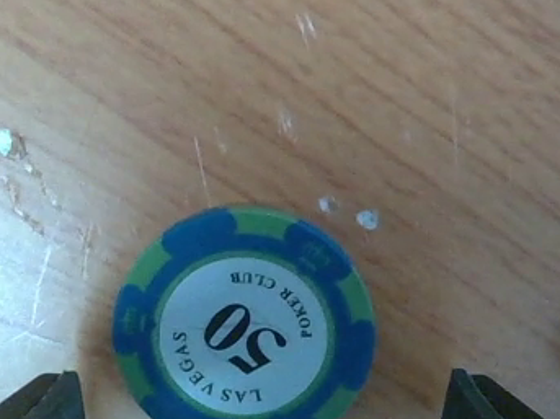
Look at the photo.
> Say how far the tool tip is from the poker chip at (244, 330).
0.012 meters
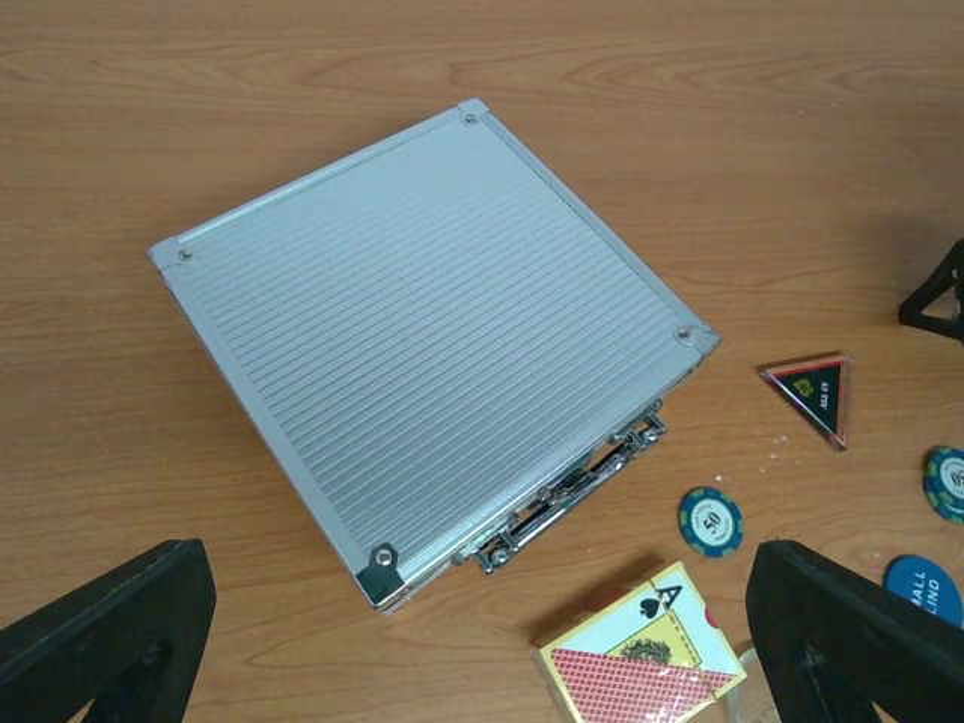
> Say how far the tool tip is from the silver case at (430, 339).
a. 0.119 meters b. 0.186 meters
b. 0.186 meters
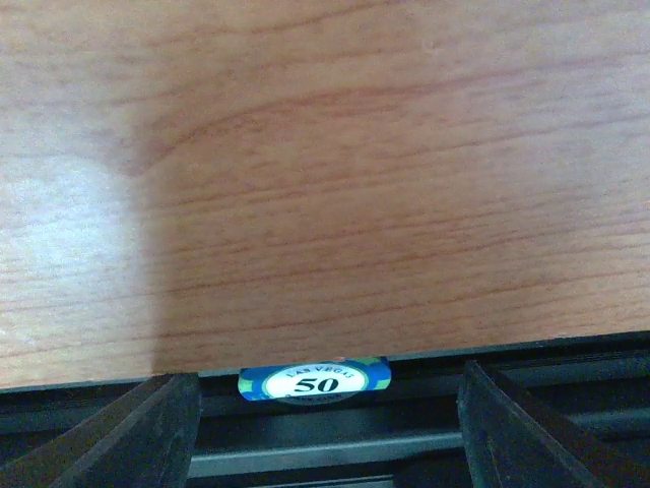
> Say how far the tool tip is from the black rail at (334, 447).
0.020 meters
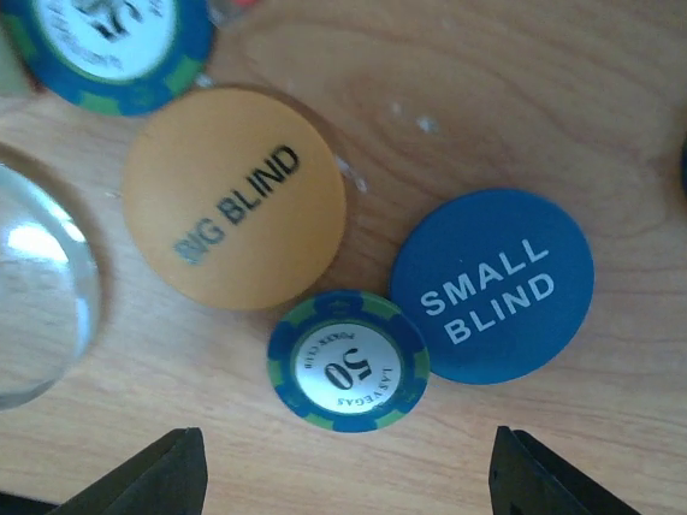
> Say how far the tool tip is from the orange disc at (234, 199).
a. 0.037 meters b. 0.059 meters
b. 0.059 meters
